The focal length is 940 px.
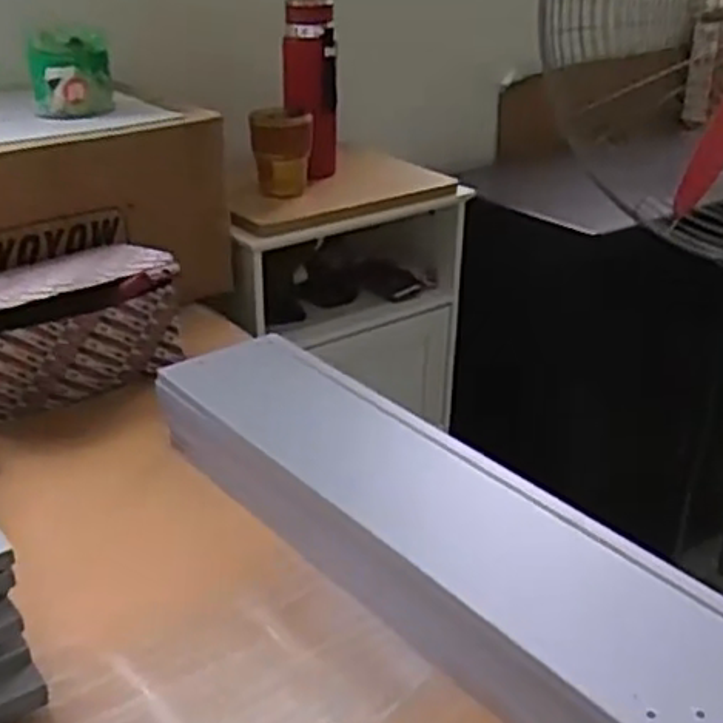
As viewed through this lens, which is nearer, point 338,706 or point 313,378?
point 338,706

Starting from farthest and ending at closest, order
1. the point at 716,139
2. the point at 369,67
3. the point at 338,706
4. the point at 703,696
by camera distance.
the point at 369,67, the point at 716,139, the point at 338,706, the point at 703,696

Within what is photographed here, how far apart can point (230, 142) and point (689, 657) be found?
1485mm

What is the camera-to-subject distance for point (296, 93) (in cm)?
142.4

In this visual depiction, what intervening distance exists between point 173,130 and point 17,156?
0.665 feet

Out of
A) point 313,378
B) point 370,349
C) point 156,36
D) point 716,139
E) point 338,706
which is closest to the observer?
point 338,706

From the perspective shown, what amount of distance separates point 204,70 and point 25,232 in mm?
805

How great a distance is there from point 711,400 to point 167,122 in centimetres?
91.5

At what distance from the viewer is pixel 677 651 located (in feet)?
1.77

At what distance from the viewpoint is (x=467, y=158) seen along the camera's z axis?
2053mm

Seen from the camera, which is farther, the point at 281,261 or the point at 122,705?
the point at 281,261

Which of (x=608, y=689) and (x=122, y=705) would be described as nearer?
(x=608, y=689)

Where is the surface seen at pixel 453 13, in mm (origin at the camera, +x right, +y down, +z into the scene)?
(182, -688, 1891)

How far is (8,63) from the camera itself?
155.6 centimetres

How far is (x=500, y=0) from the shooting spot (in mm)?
1901

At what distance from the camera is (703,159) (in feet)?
4.67

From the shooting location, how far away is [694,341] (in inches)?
57.97

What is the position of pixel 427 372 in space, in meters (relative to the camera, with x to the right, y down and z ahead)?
(0.113, 0.019, 1.611)

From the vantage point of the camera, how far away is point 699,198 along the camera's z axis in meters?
1.45

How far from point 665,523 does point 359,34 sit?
3.543ft

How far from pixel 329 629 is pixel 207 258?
684 millimetres

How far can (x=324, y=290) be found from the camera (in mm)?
1498

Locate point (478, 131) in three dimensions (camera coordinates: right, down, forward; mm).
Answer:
(249, -489, 2031)
